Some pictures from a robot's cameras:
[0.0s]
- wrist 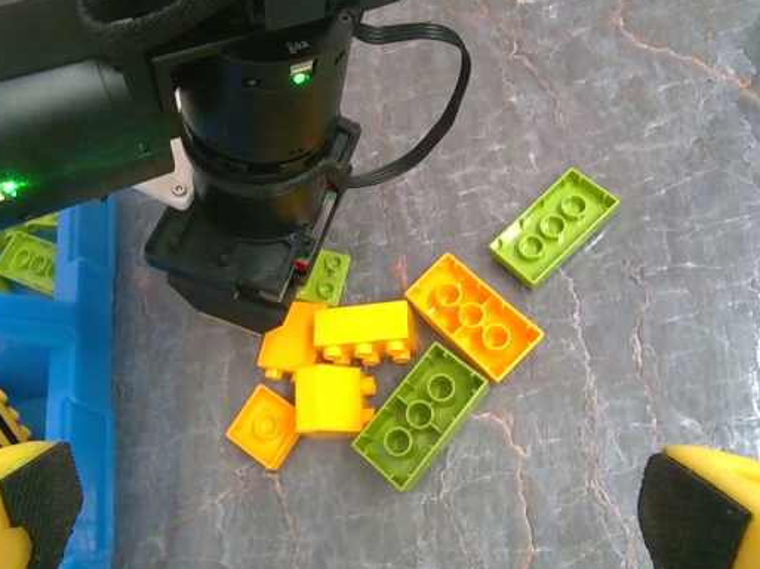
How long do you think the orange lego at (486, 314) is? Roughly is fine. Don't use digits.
sixty-four millimetres

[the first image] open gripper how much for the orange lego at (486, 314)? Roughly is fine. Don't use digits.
thirty-four millimetres

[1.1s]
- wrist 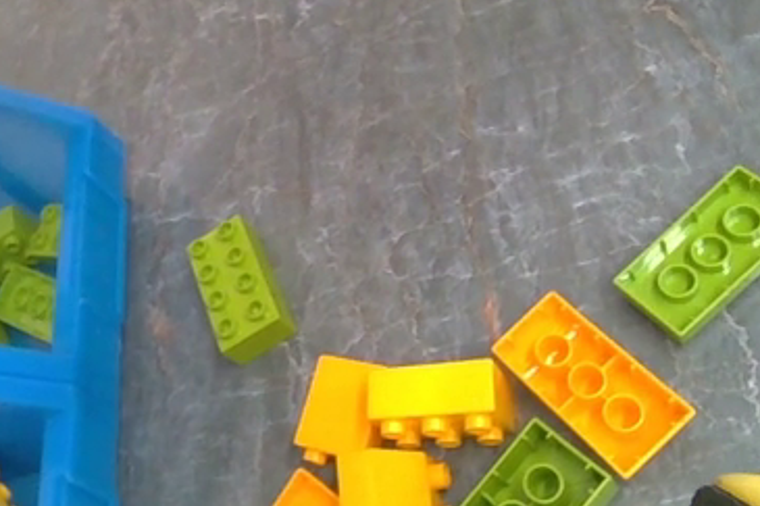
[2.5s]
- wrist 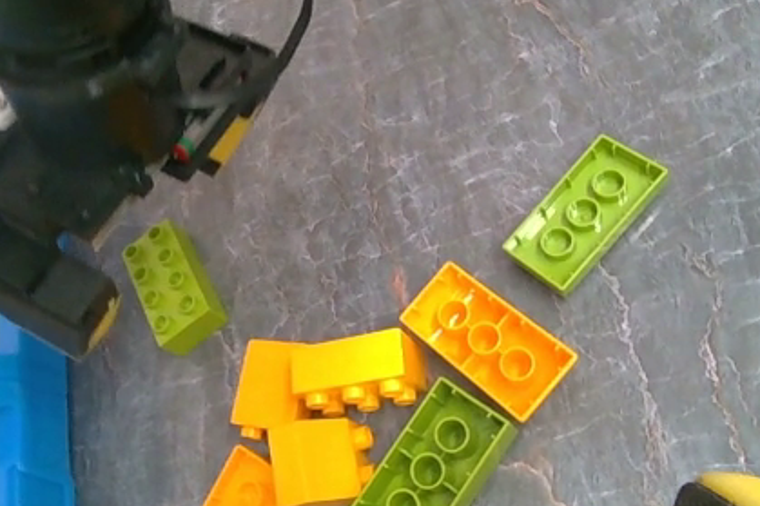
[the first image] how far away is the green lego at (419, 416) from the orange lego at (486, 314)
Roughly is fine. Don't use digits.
fifty-nine millimetres

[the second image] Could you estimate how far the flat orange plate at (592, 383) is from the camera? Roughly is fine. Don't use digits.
two hundred eighty-four millimetres

